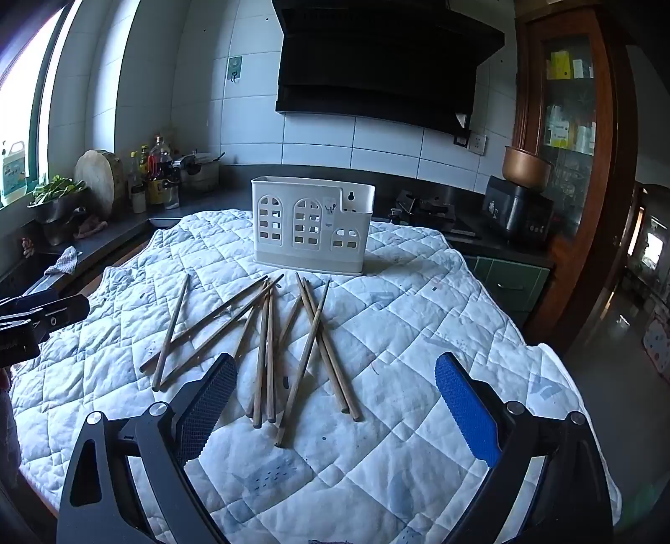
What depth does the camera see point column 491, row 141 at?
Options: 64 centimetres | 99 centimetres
99 centimetres

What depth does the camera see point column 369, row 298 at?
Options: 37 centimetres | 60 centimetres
37 centimetres

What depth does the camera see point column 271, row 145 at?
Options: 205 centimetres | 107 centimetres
107 centimetres

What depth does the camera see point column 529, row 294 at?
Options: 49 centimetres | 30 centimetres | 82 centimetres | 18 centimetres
82 centimetres

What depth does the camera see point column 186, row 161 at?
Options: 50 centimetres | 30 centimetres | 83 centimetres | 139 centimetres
83 centimetres

